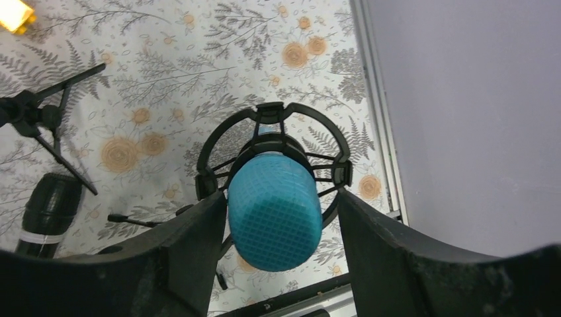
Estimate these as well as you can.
Operator: Which direction, right or left, do you sweep the small black tripod @ (22, 113) to get it closer to the gripper, as the camera sees it?
[1] right
[2] left
Robot: [1]
Operator: In a selfie-style mirrored version of this photo, is the black mic @ (51, 206) on the right side?
[1] no
[2] yes
Robot: [2]
Operator: After a quarter turn clockwise of the image, which of the small black tripod @ (22, 113) or the black mic @ (51, 206) lies closer to the left edge?
[1] the black mic
[2] the small black tripod
Robot: [1]
